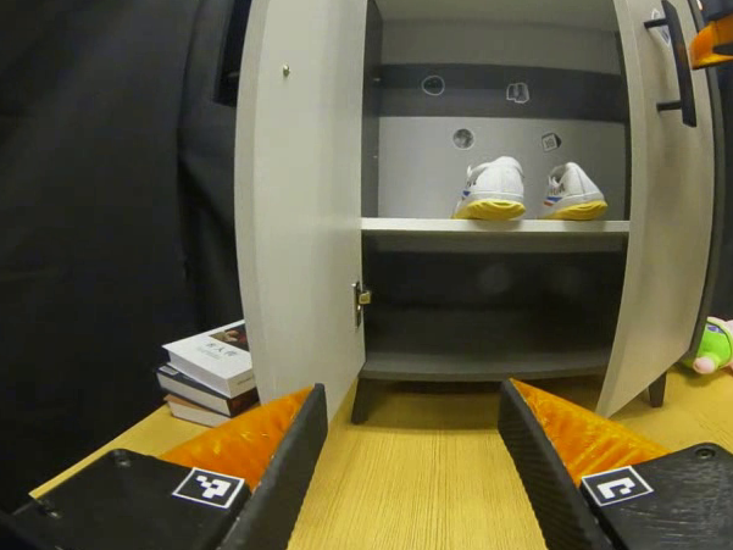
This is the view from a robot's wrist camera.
From where the camera stands, is the spot at pixel [732, 232] or the spot at pixel [645, 295] closer? Answer: The spot at pixel [645, 295]
Check whether the distance from the camera to the spot at pixel [603, 160] is below 20 inches. Yes or no? Answer: No
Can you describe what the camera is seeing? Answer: An open cabinet stands in front of the gripper, with a pair of white shoes with yellow soles on its shelf. A stack of books sits to the left of the cabinet, and part of a green and pink toy shows at the right edge. The gripper's two black and orange fingers reach in from the bottom.
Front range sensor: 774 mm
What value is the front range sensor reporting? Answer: The front range sensor reports 774 mm.
What is the depth value of the plush toy @ [721, 348]? Answer: Approx. 18.6 inches
Is it the case that the spot at pixel [579, 111] is closer to the camera than the spot at pixel [704, 103]? Yes or no? Answer: No
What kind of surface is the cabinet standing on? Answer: A light, wood-grain surface.
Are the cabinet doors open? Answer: Yes, they're open.
